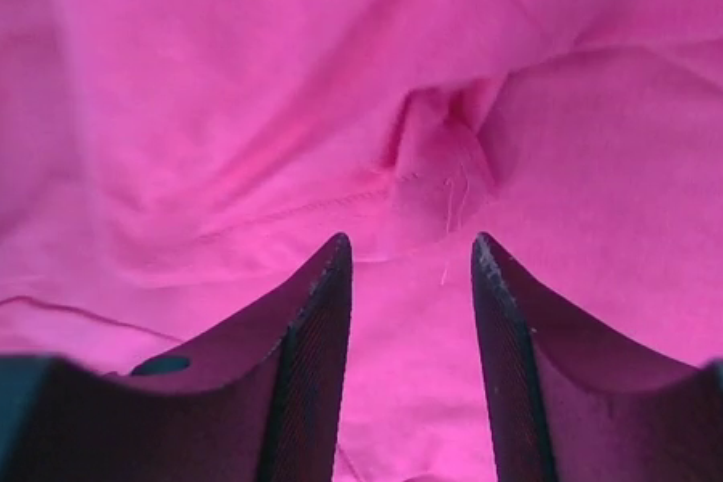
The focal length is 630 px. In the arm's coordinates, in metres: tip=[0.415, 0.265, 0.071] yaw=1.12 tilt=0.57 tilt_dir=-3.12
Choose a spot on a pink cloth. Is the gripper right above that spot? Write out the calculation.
Pink cloth: at (611, 24)
Going straight down, the gripper lands at: (451, 185)
Gap right in the picture ≈ 0.041 m
Gap up in the picture ≈ 0.049 m
Picture right, in the arm's axes = (cos(yaw), sin(yaw)) = (cos(1.12), sin(1.12)) = (0.436, 0.900)
Picture up, in the arm's axes = (-sin(yaw), cos(yaw)) = (-0.900, 0.436)
Move = gap right × picture right + gap up × picture up = 0.041 × (0.436, 0.900) + 0.049 × (-0.900, 0.436) = (-0.026, 0.058) m
Goal = tip + move = (0.415, 0.265) + (-0.026, 0.058) = (0.389, 0.323) m
Length of the move = √((-0.026)² + 0.058²) = 0.064 m
Lined up (within 0.02 m)? 0.064 ≥ 0.02, so no
